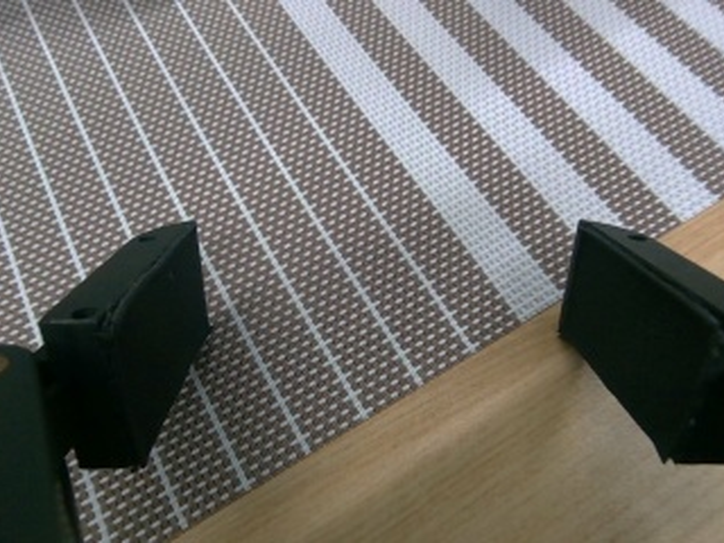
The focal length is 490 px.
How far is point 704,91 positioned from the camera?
125mm

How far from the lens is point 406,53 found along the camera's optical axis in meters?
0.131

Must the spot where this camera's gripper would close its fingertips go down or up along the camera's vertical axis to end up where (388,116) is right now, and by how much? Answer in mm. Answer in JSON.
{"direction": "up", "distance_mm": 34}

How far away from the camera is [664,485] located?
90 millimetres

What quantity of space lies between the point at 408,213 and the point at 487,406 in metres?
0.045

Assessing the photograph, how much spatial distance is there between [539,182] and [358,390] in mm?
64

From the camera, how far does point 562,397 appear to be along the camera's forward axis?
3.80 inches

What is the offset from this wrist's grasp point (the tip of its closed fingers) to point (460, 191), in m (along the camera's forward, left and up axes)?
(0.006, -0.019, 0.014)

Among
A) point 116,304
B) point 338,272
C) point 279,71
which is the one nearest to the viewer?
point 116,304

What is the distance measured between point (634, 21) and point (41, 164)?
0.523 feet

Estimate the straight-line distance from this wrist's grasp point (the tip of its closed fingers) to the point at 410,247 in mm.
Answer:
8

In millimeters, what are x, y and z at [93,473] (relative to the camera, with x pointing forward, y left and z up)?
(91, 51, -38)

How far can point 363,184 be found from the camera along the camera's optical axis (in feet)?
0.378

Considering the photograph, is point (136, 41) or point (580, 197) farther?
point (136, 41)

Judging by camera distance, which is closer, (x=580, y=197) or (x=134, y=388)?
(x=134, y=388)

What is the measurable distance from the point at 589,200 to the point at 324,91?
7.0 cm

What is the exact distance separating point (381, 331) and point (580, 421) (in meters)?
0.042

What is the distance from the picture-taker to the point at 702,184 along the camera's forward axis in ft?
0.375

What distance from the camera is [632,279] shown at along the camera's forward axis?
75mm

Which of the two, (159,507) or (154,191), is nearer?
(159,507)

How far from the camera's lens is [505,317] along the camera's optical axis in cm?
10.3

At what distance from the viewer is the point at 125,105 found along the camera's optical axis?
4.93 inches

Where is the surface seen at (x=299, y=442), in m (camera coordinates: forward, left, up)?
(0.093, 0.012, -0.033)

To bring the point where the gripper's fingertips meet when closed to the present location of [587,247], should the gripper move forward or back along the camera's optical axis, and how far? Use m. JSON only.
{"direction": "back", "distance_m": 0.022}

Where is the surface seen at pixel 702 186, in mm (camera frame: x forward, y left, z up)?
(114, -79, 20)

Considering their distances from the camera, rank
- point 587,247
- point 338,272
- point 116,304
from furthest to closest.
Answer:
point 338,272 > point 587,247 > point 116,304
